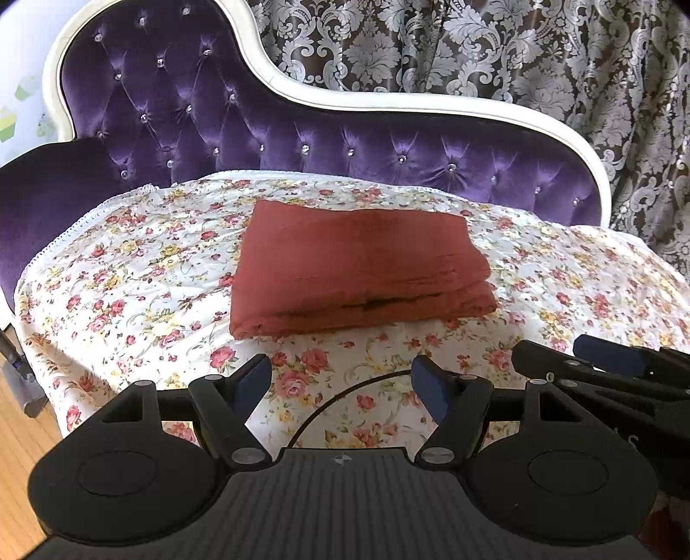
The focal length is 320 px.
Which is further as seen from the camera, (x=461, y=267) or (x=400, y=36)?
(x=400, y=36)

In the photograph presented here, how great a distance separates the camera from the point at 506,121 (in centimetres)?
49.1

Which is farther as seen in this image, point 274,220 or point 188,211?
point 188,211

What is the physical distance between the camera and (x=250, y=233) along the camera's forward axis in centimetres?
38.9

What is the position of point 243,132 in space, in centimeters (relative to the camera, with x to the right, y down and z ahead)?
(-20.1, -31.6, 57.4)

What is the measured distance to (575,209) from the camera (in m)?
0.518

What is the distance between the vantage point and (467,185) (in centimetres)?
55.1

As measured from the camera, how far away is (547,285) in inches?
14.74

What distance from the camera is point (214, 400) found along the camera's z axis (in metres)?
0.084

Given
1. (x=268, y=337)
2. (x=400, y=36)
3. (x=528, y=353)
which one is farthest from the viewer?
(x=400, y=36)

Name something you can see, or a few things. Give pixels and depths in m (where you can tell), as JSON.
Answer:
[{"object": "rust-red pants", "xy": [358, 267], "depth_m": 0.340}, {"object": "black cable", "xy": [317, 411]}, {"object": "purple armrest", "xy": [43, 194]}]

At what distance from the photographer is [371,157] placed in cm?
57.4

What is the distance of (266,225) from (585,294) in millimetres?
460

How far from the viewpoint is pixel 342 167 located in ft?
1.962

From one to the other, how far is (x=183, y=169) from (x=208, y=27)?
1.051 feet

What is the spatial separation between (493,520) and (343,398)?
223mm

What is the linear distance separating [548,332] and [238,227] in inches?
17.07

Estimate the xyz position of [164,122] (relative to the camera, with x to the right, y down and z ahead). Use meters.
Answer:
(-0.372, -0.345, 0.530)
